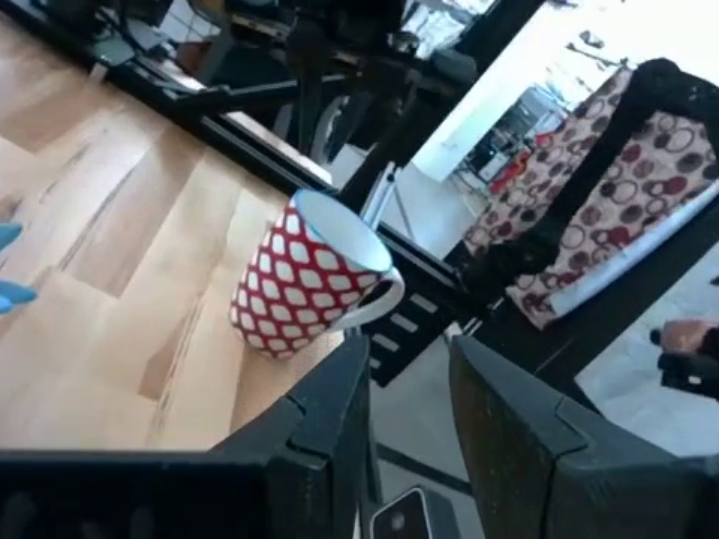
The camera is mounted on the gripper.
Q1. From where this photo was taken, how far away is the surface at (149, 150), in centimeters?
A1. 47.3cm from the camera.

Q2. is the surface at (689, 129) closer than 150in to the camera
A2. Yes

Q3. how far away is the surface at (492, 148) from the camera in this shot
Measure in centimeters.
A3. About 429.6cm from the camera.

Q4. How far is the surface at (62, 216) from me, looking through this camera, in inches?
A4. 13.0in, roughly.

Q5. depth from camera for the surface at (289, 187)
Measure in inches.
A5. Looks like 23.9in.

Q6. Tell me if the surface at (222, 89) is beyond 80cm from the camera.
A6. No

